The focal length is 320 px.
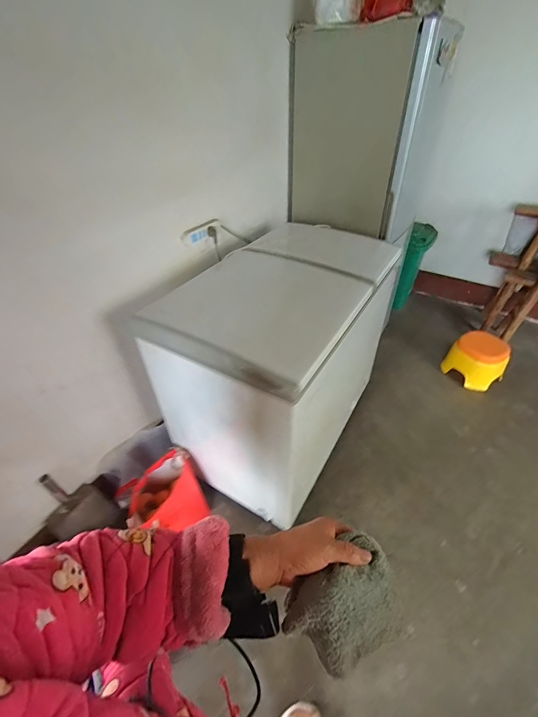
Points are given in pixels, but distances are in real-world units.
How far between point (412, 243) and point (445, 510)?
1.616 m

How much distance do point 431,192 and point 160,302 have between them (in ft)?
7.100

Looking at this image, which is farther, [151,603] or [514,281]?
[514,281]

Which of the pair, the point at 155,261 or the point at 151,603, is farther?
the point at 155,261

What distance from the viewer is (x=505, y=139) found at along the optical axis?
1975 millimetres

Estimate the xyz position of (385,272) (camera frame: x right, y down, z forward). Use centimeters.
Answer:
(44.1, -32.5, 122.5)

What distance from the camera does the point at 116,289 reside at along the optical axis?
1150mm

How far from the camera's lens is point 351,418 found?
1.731 metres

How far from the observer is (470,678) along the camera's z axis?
1.009m

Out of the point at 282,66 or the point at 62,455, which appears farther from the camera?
the point at 282,66

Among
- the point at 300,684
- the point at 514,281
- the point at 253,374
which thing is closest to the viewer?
the point at 253,374

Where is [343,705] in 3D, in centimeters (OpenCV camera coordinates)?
(22.5, 104.1, 97.2)

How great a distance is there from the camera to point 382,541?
1.293m

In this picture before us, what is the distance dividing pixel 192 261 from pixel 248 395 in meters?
0.603

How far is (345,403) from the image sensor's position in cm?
148.8

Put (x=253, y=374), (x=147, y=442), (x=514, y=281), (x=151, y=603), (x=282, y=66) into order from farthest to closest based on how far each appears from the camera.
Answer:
(x=514, y=281), (x=282, y=66), (x=147, y=442), (x=253, y=374), (x=151, y=603)

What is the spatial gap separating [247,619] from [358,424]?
4.788 ft

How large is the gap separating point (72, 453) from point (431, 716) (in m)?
1.371

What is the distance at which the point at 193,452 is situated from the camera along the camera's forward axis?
1.335 meters

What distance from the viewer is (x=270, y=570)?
0.352 metres

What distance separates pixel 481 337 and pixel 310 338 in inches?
48.36

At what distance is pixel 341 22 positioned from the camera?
1.240 m

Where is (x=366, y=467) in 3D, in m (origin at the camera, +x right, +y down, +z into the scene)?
(0.467, 0.525, 1.556)
